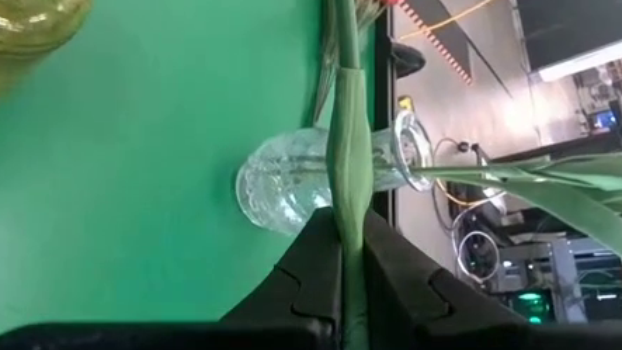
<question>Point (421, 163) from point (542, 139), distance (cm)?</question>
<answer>Roughly 499.8 centimeters</answer>
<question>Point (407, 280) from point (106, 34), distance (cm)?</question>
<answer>Roughly 27.4 centimeters</answer>
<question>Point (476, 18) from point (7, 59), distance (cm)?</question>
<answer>Roughly 452.0 centimeters</answer>
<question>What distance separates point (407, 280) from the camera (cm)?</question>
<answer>Roughly 7.1 centimeters</answer>
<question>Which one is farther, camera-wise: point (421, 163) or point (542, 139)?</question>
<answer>Point (542, 139)</answer>
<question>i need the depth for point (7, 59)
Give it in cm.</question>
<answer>Roughly 15.8 centimeters</answer>
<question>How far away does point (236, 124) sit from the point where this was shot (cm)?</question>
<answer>Roughly 35.4 centimeters</answer>
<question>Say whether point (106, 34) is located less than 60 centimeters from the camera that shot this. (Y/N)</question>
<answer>Y</answer>
